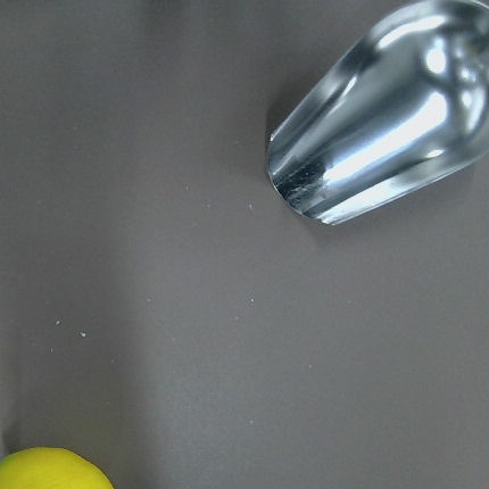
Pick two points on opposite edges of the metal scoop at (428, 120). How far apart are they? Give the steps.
Real size ≈ 9.8 cm
Endpoints: (356, 44), (470, 164)
Size in pixels = √((470 − 356)² + (164 − 44)²) = 166 px
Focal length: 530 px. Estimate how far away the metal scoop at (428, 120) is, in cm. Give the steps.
Distance from the camera = focal length × real size / size in pixels = 530 × 9.8 / 166 = 31.3 cm
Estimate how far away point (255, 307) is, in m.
0.358
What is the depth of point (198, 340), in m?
0.363
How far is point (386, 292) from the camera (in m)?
0.354
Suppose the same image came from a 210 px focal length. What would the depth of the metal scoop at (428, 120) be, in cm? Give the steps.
Distance from the camera = focal length × real size / size in pixels = 210 × 9.8 / 166 = 12.4 cm
